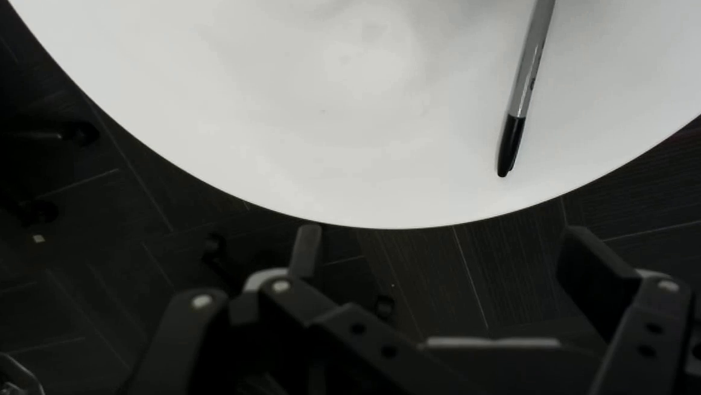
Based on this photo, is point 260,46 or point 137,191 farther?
point 137,191

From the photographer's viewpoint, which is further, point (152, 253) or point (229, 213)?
point (152, 253)

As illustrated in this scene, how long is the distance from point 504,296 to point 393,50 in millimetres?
1127

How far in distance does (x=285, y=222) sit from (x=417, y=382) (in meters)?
1.202

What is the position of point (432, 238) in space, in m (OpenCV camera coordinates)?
(0.229, 0.114, 1.232)

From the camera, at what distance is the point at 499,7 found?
29.5 centimetres

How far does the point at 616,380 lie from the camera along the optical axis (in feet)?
0.244

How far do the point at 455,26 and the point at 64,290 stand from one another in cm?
173.8

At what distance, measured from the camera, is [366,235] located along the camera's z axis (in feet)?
4.158

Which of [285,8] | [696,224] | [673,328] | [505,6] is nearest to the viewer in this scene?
[673,328]

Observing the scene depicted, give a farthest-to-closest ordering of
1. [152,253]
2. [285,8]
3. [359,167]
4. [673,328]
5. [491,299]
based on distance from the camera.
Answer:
[152,253] → [491,299] → [359,167] → [285,8] → [673,328]

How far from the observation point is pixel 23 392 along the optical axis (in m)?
1.968

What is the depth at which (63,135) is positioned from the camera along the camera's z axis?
120.0cm

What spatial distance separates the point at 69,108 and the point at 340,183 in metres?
1.159

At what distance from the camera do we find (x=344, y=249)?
1306mm

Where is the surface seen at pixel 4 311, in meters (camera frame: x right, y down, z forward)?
(-1.325, 0.436, 1.713)

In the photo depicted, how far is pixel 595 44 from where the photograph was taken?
0.296 meters

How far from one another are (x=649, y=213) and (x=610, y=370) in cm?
123.4

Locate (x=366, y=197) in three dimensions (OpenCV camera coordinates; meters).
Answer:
(0.014, 0.000, 0.382)

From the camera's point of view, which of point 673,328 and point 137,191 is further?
point 137,191

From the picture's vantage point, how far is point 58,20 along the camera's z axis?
1.136 feet

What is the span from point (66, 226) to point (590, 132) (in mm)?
1559

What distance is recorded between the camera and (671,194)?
1.063 meters
